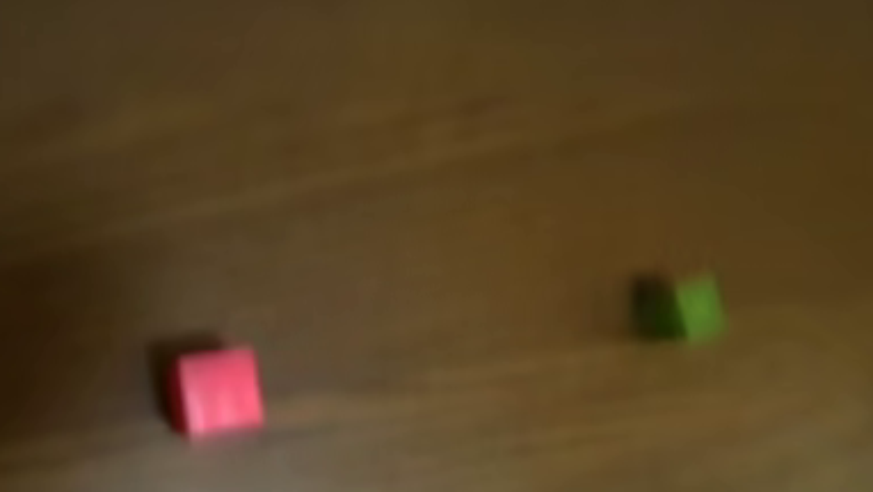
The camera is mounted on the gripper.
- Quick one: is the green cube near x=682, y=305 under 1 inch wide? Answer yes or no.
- No.
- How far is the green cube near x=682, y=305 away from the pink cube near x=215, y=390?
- 8.8 inches.
